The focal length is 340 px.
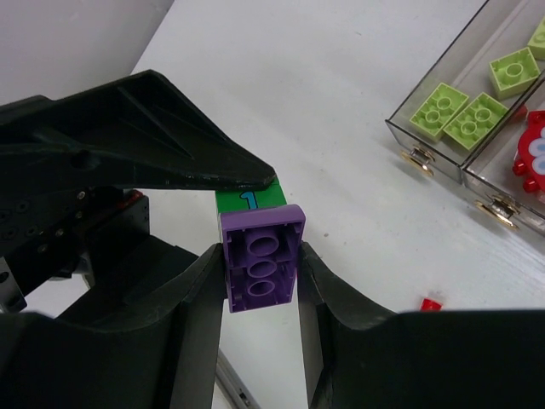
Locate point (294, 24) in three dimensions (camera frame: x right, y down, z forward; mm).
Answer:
(28, -256, 469)

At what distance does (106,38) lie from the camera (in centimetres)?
67.0

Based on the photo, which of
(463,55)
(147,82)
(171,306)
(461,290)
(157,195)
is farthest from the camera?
(157,195)

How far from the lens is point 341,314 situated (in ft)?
0.232

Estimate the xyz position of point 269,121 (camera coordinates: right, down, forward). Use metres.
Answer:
(-0.006, -0.117, 0.462)

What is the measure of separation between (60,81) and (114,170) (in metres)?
0.684

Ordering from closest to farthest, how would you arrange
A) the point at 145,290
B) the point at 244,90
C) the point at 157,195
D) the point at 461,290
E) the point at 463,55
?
1. the point at 145,290
2. the point at 461,290
3. the point at 463,55
4. the point at 244,90
5. the point at 157,195

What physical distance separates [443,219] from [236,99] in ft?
1.084

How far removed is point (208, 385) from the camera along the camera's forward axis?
10.4 cm

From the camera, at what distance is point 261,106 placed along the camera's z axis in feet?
1.557

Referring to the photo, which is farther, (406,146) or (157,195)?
(157,195)

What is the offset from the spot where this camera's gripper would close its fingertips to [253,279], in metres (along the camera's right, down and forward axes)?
(-0.004, 0.014, 0.004)

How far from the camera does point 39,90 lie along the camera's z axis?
649 millimetres

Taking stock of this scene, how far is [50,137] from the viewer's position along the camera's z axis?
0.123m

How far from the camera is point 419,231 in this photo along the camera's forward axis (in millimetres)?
340

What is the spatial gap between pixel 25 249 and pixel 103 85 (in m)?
0.091

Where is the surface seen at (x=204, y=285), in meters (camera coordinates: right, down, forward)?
(-0.021, 0.023, 0.100)

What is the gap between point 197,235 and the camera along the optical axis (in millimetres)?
495

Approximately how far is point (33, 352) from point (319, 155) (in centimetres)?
39.5

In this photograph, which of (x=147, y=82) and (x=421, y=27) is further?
(x=421, y=27)

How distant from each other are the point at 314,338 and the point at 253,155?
0.099m

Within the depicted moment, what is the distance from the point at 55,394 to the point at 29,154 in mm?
102

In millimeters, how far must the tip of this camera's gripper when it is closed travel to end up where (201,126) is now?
69

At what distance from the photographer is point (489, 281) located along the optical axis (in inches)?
11.88

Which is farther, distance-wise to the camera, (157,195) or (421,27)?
(157,195)

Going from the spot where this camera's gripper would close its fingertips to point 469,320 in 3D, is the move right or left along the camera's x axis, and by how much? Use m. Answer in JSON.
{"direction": "right", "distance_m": 0.025}

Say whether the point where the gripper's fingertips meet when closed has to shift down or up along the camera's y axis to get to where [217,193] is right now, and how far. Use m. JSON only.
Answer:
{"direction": "up", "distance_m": 0.025}
